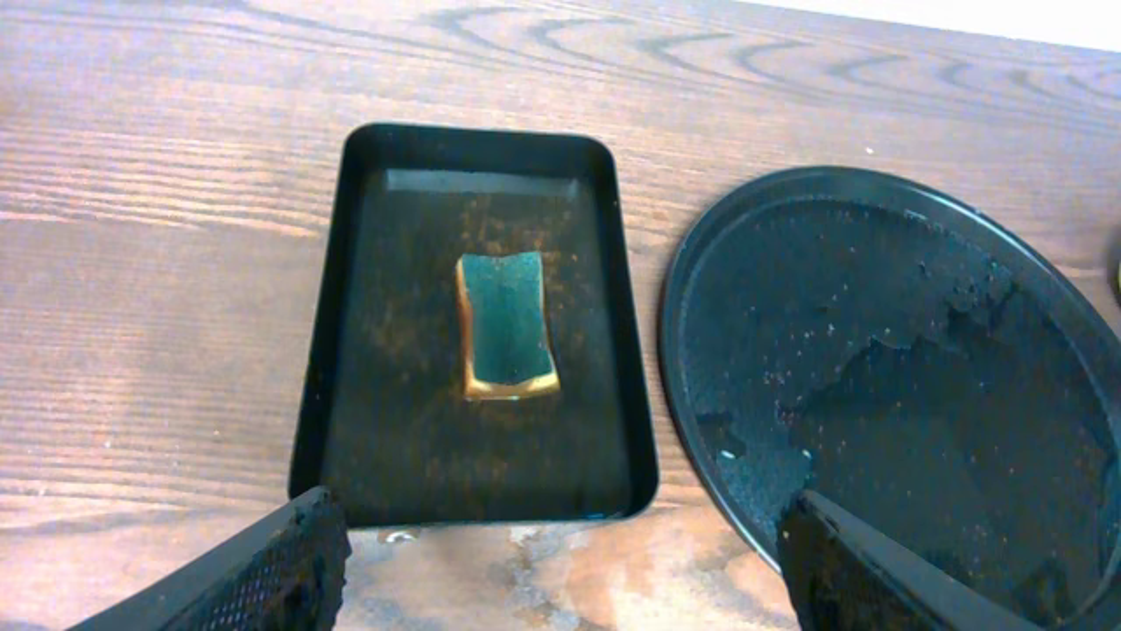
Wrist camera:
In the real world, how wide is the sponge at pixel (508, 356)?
5.0 centimeters

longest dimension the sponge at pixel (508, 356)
8.8 centimeters

